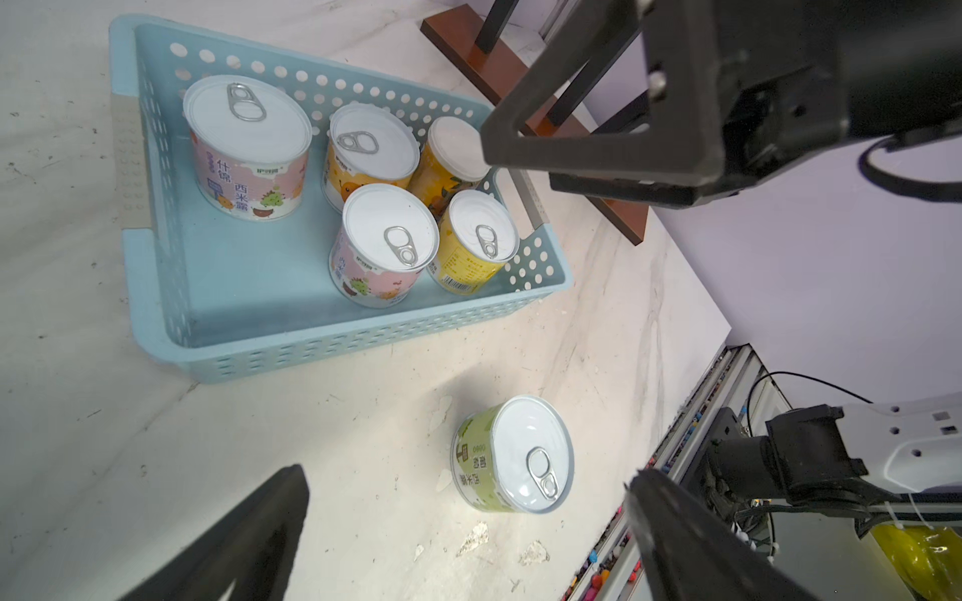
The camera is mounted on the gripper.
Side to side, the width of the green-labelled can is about 9.5 centimeters.
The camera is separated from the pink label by 23.8 centimeters.
